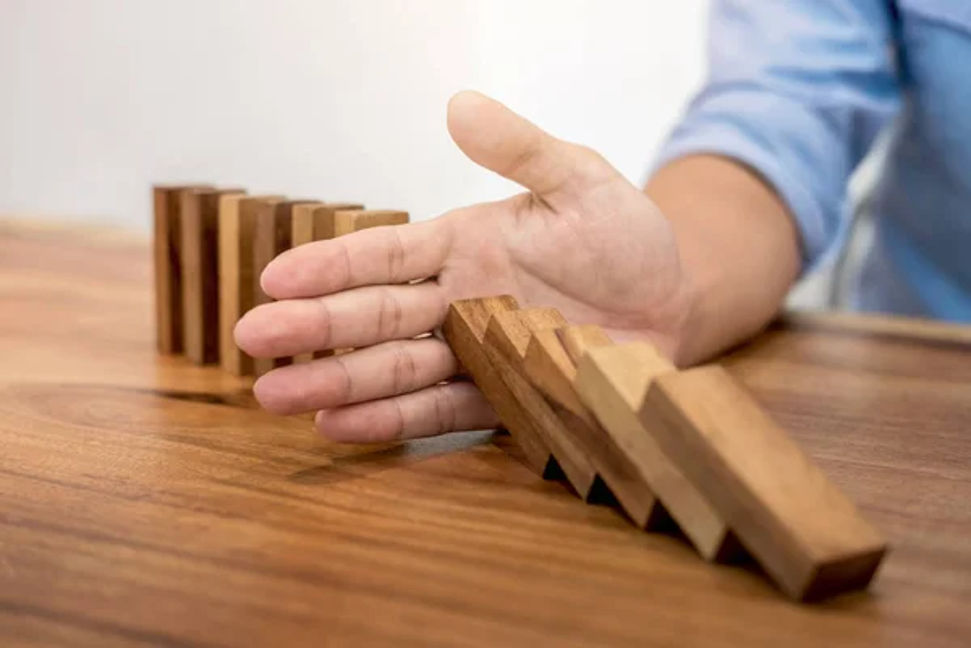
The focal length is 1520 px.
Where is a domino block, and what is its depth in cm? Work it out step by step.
Position in the image: (761, 483)
Endpoints: (661, 376), (861, 587)
Size in the image = sqrt((861 - 661)**2 + (587 - 376)**2) = 291 px
Actual size ~ 7.2 cm
Distance = focal length * actual size / size in the image = 1520 * 7.2 / 291 = 37.6 cm
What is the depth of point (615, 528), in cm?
41.0
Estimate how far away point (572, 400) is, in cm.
42.5
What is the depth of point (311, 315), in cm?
45.6
